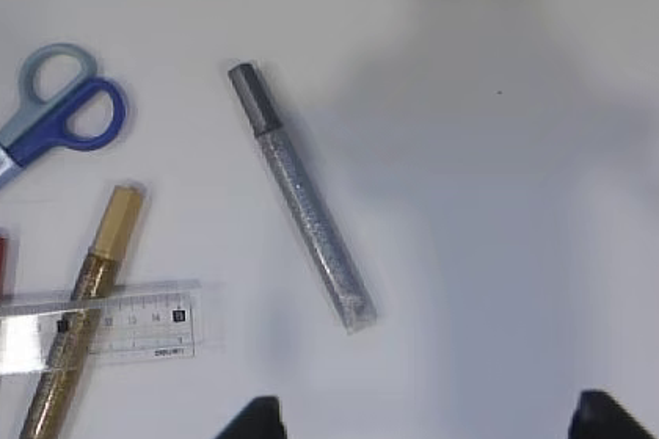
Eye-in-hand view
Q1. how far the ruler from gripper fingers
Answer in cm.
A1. The ruler is 24.9 centimetres away.

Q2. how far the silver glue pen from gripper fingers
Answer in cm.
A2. The silver glue pen is 22.9 centimetres away.

